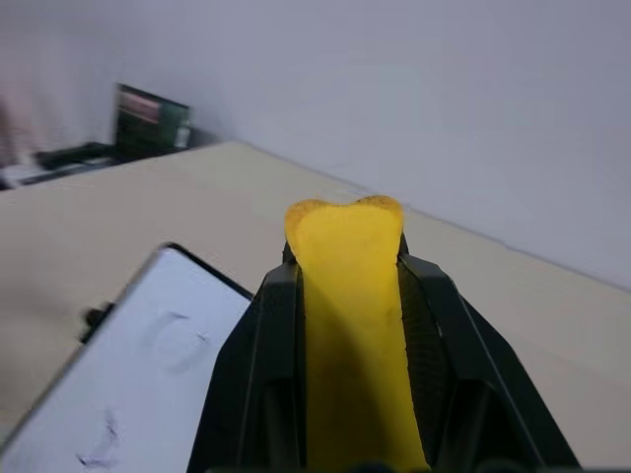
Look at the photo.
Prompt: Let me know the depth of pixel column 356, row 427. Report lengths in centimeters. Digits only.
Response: 8.0

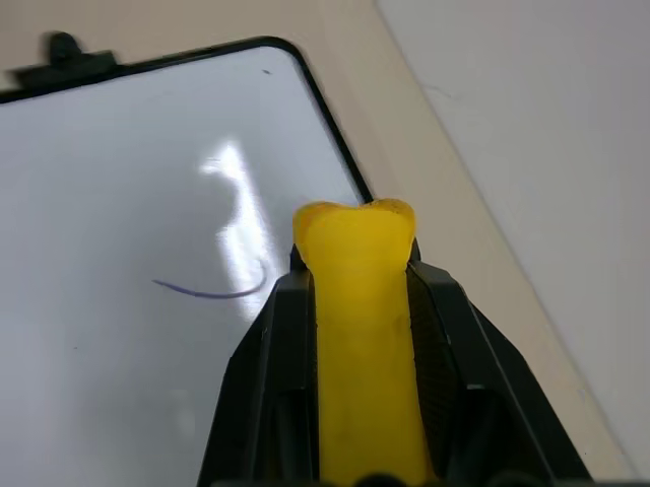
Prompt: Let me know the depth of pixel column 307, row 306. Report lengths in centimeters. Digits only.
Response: 7.6

